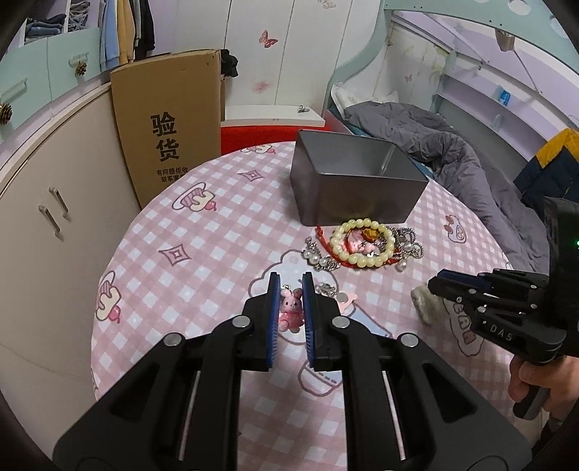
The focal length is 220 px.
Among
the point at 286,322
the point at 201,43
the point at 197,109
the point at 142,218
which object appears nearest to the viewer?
the point at 286,322

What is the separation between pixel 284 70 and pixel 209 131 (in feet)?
2.815

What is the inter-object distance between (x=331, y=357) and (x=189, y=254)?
0.543 ft

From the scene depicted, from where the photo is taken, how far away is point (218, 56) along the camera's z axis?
0.603 metres

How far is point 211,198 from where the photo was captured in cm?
24.5

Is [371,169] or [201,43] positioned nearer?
[371,169]

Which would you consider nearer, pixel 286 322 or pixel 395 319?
pixel 286 322

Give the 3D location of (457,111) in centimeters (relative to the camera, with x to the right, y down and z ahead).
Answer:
(153.0, -103.6, 143.4)

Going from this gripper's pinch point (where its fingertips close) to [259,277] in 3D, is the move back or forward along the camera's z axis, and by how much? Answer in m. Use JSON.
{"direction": "forward", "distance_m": 0.057}

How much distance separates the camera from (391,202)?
23.0 centimetres

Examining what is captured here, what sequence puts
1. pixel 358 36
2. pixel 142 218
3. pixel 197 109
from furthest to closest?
pixel 358 36
pixel 197 109
pixel 142 218

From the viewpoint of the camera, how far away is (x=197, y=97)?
26.84 inches

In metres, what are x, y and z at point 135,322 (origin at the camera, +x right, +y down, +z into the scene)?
(-0.125, 0.080, 0.135)

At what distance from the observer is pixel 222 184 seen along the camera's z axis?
263 mm

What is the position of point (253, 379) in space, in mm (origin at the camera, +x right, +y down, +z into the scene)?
(-26, 108, 127)

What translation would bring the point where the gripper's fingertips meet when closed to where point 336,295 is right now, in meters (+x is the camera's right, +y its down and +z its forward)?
(0.038, 0.026, 0.049)

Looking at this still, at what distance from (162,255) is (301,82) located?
5.171 feet

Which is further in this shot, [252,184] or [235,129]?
[235,129]

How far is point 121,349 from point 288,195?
0.238 m

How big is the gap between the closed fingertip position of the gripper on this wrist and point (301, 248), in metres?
0.086

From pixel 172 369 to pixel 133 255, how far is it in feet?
0.563

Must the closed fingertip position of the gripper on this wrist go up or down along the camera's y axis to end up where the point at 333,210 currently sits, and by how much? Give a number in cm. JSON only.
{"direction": "up", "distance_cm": 4.8}

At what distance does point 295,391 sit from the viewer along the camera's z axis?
0.124 m

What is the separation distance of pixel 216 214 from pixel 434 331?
0.253 m

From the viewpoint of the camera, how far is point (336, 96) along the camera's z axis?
1.371m

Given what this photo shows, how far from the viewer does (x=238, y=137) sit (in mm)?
1200

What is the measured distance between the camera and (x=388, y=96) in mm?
1516
